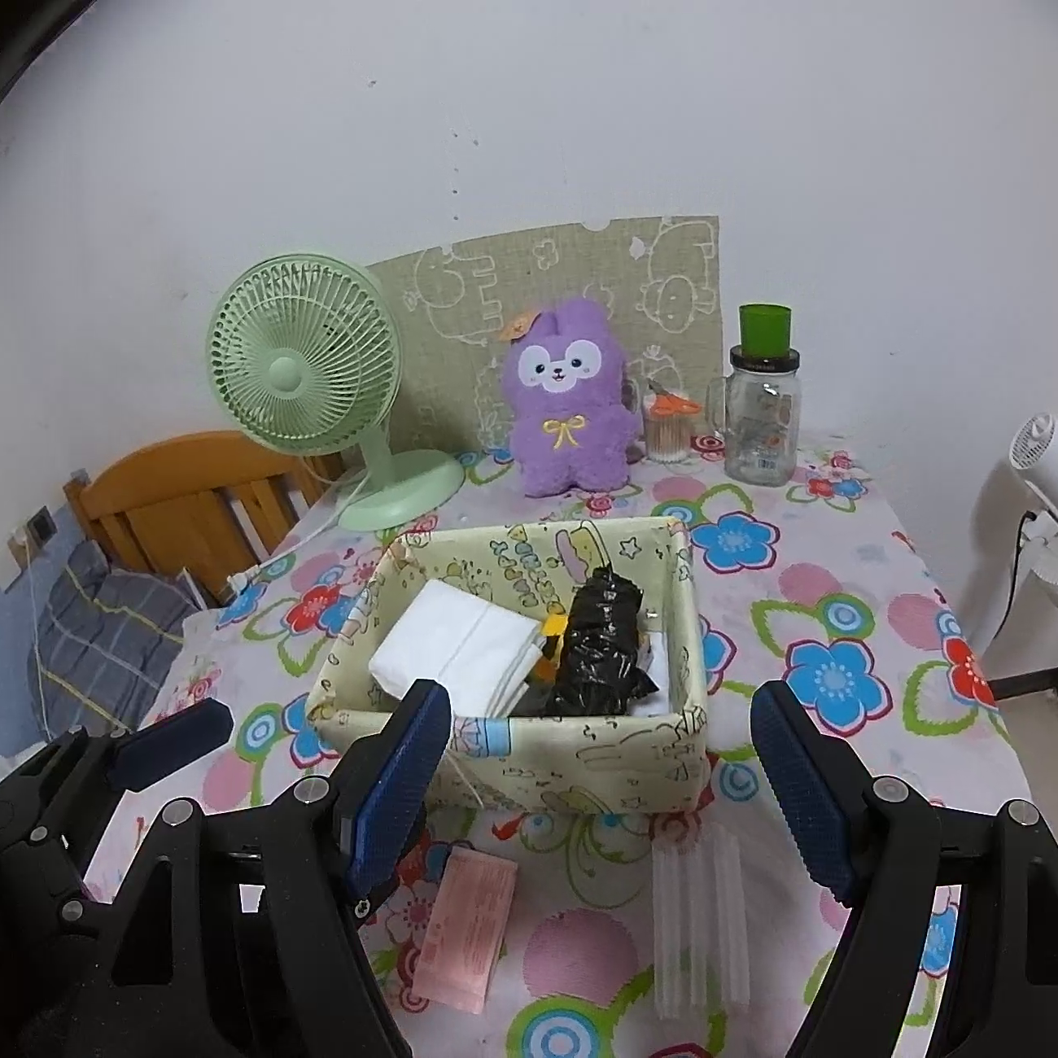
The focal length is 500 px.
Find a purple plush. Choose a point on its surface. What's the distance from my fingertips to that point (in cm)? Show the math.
Where the fingertips would meet: pixel (603, 695), depth ~ 12.9 cm
Purple plush: pixel (571, 400), depth ~ 49.5 cm
Forward = object depth - fingertip depth = 49.5 - 12.9 = 36.6 cm
Right of the fingertips ~ -2.9 cm
Down from the fingertips ~ -19.8 cm
Straight-line distance = sqrt(forward**2 + right**2 + down**2) = sqrt(36.6**2 + (-2.9)**2 + (-19.8)**2) = 41.7 cm
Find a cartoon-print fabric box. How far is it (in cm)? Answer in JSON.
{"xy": [571, 766], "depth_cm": 21.1}
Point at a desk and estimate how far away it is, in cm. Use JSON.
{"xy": [864, 587], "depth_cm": 37.1}
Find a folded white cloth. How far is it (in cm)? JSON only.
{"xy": [457, 644], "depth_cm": 24.9}
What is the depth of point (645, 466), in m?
0.57
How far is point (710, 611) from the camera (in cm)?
37.4
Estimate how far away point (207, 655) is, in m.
0.39
